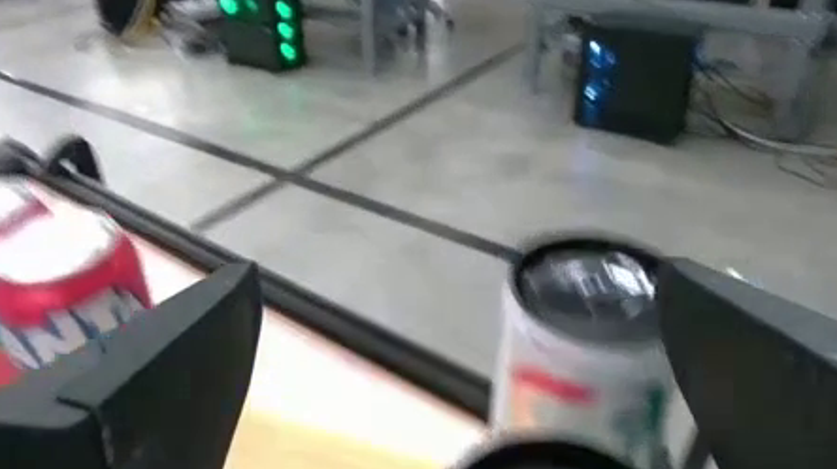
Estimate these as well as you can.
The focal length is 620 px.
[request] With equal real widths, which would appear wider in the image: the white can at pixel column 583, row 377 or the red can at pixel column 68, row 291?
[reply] the white can
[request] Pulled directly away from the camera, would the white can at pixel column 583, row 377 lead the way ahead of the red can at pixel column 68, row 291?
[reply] no
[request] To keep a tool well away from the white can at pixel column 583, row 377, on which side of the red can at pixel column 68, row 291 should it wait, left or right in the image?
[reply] left
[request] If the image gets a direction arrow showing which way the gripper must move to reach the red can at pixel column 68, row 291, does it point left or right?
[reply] left
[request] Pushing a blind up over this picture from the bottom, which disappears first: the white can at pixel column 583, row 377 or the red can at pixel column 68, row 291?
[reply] the white can
